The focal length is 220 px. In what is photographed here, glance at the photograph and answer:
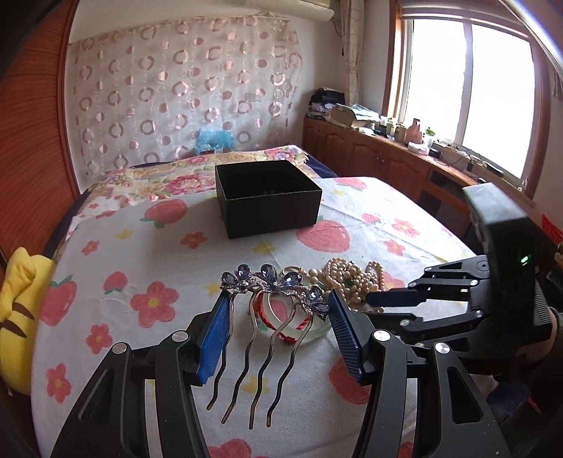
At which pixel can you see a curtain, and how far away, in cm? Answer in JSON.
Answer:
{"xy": [183, 92], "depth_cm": 146.1}

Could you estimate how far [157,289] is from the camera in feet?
0.651

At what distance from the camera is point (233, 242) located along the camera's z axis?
268mm

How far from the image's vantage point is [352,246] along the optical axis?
281mm

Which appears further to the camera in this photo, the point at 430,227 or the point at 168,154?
the point at 168,154

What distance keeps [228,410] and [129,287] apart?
6.54 inches

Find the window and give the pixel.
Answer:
(467, 95)

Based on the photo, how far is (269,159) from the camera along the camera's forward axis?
1.381 metres

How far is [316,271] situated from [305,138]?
2.294 m

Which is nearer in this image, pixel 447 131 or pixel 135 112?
pixel 447 131

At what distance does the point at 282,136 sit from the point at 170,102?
1203 mm

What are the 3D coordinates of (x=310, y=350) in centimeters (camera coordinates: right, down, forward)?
(2.5, 9.3, 16.6)

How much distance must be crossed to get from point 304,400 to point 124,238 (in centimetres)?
30.2

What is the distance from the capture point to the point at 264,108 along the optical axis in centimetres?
185.3

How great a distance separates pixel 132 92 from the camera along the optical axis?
122.6cm

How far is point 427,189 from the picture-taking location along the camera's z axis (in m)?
1.105

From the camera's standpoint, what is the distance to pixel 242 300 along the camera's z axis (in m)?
0.202

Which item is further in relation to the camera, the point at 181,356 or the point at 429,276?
the point at 429,276

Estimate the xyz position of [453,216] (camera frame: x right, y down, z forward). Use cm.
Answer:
(129.2, -17.2, 124.8)
